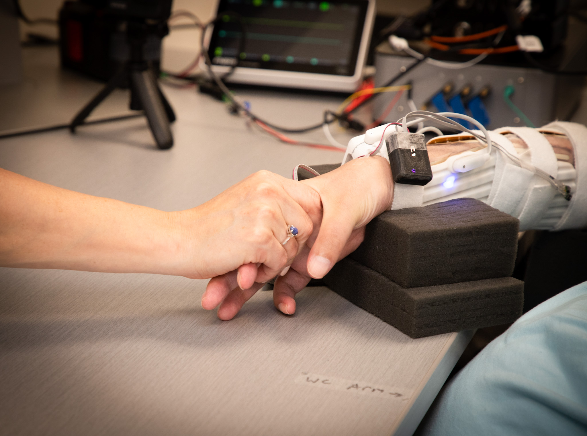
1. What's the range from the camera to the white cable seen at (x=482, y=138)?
726 mm
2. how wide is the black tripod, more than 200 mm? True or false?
False
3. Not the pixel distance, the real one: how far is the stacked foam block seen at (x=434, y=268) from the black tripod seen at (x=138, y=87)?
559 mm
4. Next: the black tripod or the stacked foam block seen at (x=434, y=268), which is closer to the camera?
The stacked foam block
